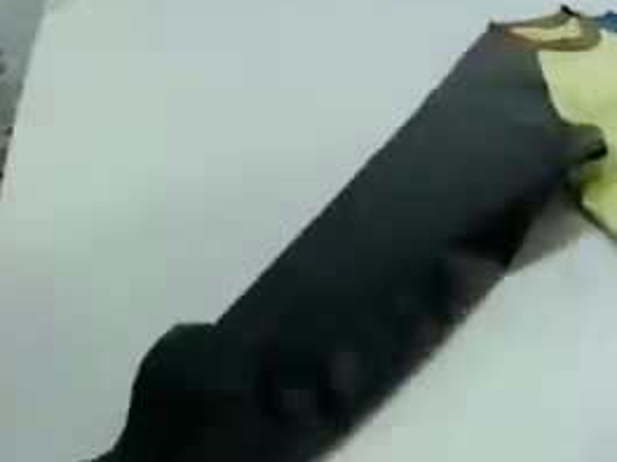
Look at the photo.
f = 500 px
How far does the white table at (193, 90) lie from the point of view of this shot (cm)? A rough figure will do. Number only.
37
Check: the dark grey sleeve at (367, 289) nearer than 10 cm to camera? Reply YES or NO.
NO
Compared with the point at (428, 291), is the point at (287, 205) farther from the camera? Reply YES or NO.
YES
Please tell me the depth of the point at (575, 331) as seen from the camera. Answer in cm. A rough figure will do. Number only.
19
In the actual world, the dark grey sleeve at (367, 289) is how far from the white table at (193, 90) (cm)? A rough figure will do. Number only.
24
